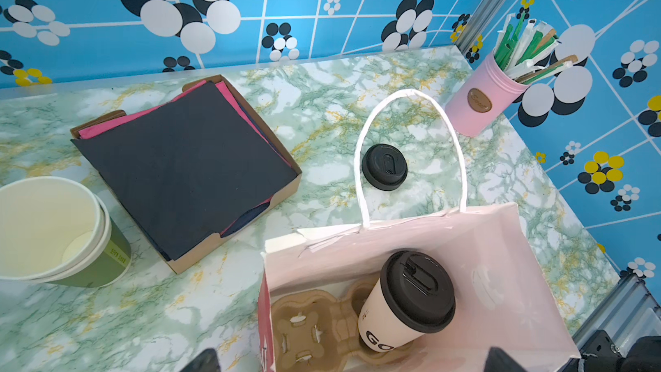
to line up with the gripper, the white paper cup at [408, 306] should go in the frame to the left.
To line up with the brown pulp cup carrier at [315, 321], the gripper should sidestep left.
